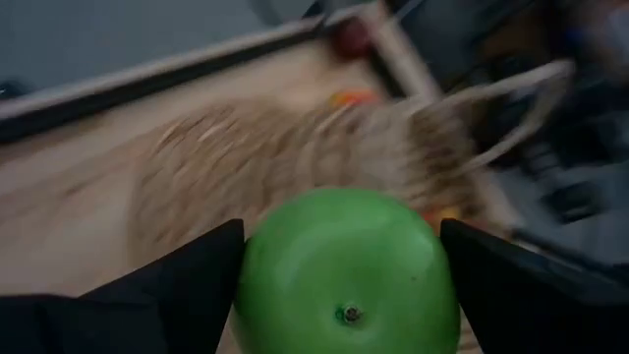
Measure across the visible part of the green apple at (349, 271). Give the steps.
Actual size ~ 5.9 cm
Opposite edges: (242, 271), (448, 271)
Apparent size = 448 - 242 = 206 px
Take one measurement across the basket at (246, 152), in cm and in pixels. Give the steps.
Actual size ~ 45.7 cm
Opposite edges: (134, 189), (529, 135)
Apparent size = sqrt((529 - 134)**2 + (189 - 135)**2) = 399 px
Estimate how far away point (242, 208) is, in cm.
40.8
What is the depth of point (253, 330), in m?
0.086
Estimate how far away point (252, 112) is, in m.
0.468
